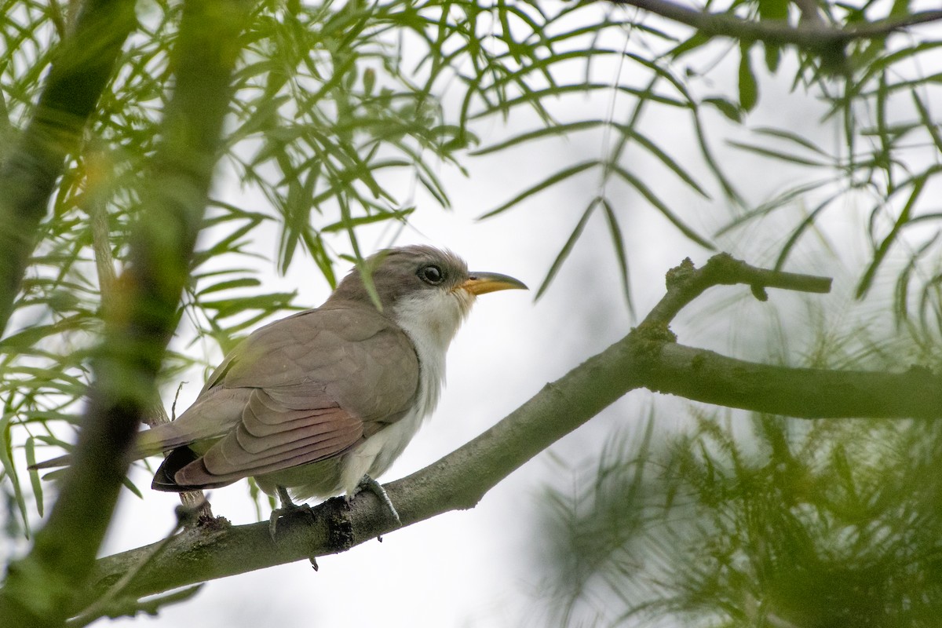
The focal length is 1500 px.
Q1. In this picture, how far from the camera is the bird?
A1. 71.7 centimetres

